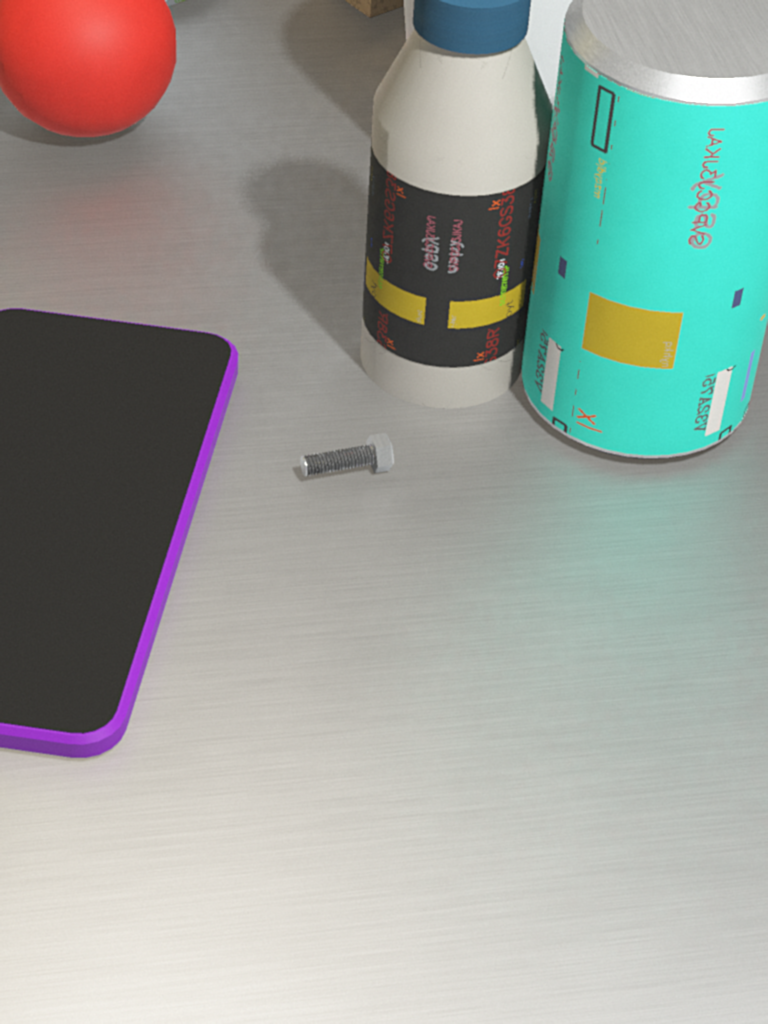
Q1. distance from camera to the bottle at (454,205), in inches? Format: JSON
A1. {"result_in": 21.2}

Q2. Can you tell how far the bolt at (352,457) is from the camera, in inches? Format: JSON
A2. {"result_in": 22.1}

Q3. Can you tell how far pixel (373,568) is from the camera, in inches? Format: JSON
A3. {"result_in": 21.2}

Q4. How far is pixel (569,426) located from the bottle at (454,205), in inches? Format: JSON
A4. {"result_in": 2.9}

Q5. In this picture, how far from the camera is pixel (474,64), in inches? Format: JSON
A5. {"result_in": 20.5}

